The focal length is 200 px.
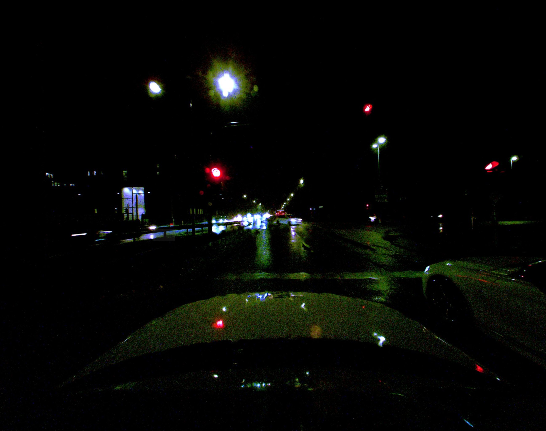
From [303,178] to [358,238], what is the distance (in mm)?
48219

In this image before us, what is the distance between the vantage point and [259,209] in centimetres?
4236

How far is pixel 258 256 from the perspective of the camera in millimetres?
7622

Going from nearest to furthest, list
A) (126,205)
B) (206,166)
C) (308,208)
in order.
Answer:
(206,166)
(126,205)
(308,208)

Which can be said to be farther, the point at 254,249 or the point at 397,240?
the point at 397,240

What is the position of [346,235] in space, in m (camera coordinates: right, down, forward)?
(4.70, 1.42, 13.84)

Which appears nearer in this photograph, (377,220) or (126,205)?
(126,205)

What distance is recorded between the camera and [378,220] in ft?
102

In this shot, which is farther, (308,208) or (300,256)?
(308,208)

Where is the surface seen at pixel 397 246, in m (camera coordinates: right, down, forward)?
(5.39, 1.41, 9.11)

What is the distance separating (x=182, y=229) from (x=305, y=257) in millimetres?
11002

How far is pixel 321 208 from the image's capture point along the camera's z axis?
151ft

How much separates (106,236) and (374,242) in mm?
13001

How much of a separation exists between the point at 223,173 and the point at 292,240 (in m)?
5.66

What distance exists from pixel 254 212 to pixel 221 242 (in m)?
32.7

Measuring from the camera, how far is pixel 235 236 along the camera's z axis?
12.4 meters

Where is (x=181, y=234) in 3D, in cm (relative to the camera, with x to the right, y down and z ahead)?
(-672, 143, 1436)

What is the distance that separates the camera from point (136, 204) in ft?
93.5

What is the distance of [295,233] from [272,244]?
577cm

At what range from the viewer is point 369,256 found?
24.1 ft

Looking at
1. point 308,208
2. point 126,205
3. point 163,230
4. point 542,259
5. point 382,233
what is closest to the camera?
point 542,259

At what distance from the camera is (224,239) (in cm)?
1074

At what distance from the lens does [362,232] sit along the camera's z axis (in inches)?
612
